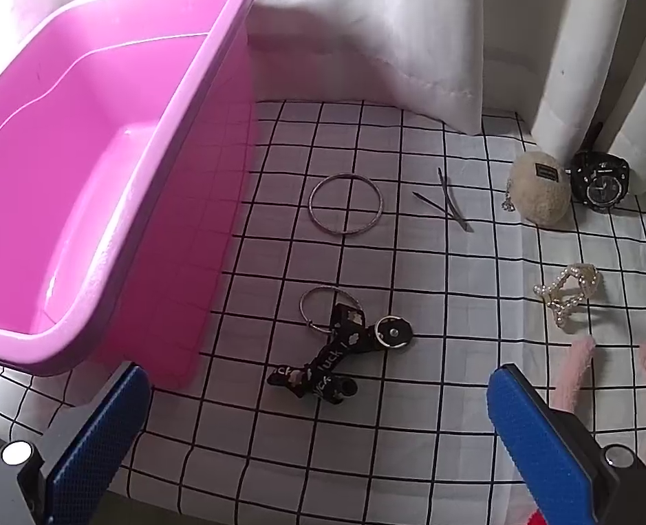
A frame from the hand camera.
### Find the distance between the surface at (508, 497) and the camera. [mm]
It's roughly 266 mm from the lens.

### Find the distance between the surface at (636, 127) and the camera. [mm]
It's roughly 317 mm from the lens.

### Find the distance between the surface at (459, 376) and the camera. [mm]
It's roughly 317 mm from the lens.

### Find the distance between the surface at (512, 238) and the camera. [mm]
It's roughly 370 mm from the lens.

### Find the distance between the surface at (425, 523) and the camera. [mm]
It's roughly 262 mm from the lens.

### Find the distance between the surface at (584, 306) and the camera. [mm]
It's roughly 333 mm from the lens.

